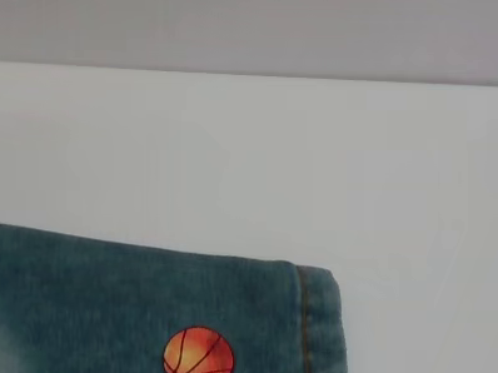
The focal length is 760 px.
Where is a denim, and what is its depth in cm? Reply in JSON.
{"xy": [15, 324], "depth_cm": 29.1}
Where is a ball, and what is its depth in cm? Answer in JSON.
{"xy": [199, 358], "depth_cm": 28.8}
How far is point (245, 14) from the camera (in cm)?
36.9
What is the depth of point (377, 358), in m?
0.298
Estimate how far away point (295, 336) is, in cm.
29.3
